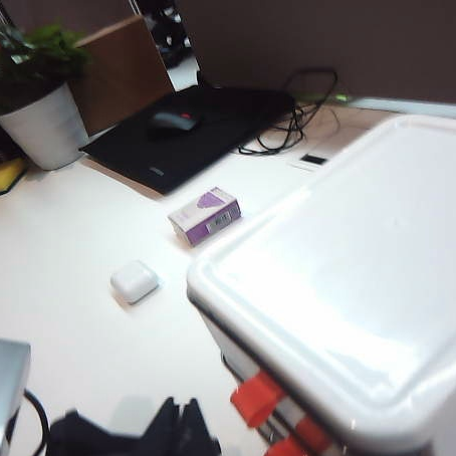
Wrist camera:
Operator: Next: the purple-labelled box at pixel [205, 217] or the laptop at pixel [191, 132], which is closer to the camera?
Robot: the purple-labelled box
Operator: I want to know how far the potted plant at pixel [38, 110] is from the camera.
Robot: 84.8 cm
